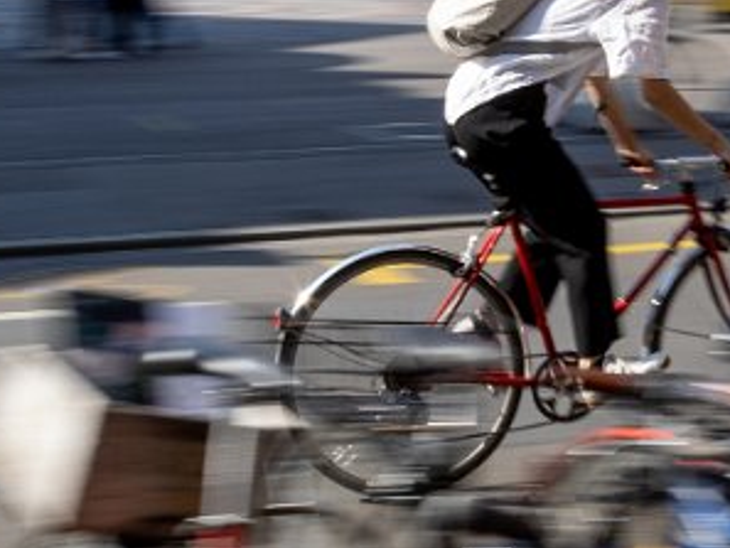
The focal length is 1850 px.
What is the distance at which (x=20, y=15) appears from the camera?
1200 inches

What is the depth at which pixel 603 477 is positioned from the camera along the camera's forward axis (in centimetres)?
312

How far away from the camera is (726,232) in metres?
5.71

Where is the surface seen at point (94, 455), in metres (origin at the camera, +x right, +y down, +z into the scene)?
(-0.42, 0.28, 3.04)

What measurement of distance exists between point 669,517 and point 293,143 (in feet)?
36.3

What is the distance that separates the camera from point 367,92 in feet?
58.1

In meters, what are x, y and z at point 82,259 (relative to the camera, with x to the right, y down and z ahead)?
(-1.39, -0.08, 9.60)

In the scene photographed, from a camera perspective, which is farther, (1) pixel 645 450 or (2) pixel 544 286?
(2) pixel 544 286

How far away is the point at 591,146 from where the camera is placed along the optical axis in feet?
42.3

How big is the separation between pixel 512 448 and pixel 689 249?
816mm

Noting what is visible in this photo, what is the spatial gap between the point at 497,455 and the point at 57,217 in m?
5.56

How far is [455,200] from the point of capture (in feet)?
36.3

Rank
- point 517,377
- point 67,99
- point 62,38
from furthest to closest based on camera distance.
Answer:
point 62,38, point 67,99, point 517,377

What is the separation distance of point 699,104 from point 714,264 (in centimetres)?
1017

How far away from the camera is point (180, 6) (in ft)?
113

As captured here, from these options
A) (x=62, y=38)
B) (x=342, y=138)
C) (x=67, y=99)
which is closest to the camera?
(x=342, y=138)

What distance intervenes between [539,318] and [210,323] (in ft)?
7.59

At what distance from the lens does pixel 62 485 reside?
3.09 meters

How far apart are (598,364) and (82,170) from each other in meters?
7.78

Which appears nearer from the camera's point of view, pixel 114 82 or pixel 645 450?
pixel 645 450

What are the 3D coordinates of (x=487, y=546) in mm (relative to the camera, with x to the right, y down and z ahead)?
(194, 425, 2944)

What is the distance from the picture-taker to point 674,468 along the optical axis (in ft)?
9.70

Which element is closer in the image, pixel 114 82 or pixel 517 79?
pixel 517 79
